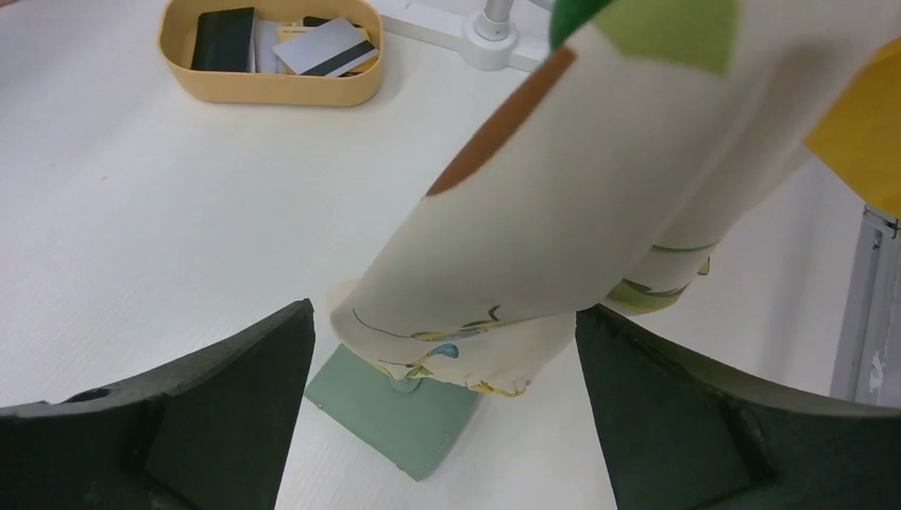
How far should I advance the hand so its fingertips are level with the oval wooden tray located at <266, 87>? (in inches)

11 in

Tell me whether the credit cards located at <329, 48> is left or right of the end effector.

Left

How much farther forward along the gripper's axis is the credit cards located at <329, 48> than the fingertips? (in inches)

13 in

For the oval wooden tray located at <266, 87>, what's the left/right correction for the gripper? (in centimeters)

Left by 16 cm

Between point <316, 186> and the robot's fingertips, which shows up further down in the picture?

The robot's fingertips

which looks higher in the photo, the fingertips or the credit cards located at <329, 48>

The credit cards located at <329, 48>

